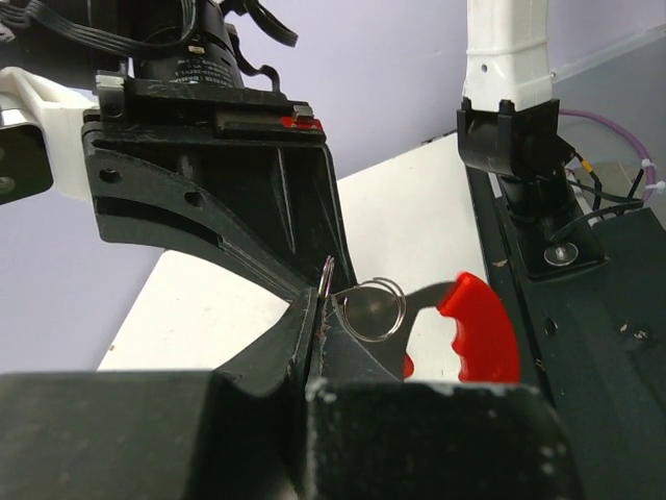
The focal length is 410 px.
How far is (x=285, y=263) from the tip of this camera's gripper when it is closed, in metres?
0.026

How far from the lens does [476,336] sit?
16.7cm

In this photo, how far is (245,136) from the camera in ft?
0.561

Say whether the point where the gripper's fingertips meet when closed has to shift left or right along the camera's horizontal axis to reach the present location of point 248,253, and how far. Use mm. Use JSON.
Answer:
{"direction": "left", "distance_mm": 29}

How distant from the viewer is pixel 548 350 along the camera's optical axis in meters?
0.357

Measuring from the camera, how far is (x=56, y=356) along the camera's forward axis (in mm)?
707

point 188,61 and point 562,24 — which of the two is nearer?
point 188,61

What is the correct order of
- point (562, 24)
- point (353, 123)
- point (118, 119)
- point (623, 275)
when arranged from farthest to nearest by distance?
point (353, 123) > point (562, 24) > point (623, 275) > point (118, 119)

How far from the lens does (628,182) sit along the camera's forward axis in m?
0.427

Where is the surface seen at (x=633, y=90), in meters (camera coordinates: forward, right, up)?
(0.517, 0.387, 0.210)

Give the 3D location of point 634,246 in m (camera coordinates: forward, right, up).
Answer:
(0.377, 0.283, 0.008)

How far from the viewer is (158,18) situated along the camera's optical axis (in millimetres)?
201

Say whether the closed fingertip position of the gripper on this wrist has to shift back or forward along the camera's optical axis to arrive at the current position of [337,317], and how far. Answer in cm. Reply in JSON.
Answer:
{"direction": "back", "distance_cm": 3.3}

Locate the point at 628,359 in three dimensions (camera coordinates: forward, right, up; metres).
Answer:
(0.318, 0.234, -0.083)

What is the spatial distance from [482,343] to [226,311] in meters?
0.546

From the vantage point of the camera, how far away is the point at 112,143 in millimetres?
150

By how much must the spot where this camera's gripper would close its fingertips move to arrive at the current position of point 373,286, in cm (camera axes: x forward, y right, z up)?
(0.5, 2.1, 0.5)

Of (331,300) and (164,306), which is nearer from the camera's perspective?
(331,300)

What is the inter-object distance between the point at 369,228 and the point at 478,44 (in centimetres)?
30.1

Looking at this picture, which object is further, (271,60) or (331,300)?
(271,60)

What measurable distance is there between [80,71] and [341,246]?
0.153 metres

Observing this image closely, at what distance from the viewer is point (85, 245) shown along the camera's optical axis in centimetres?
81.5

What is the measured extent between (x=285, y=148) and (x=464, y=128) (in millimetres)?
280

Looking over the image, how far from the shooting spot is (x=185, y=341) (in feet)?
2.179

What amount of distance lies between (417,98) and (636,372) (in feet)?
1.737

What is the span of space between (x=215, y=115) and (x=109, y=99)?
0.128 ft

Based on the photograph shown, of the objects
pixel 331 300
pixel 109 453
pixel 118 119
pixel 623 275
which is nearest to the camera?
pixel 109 453
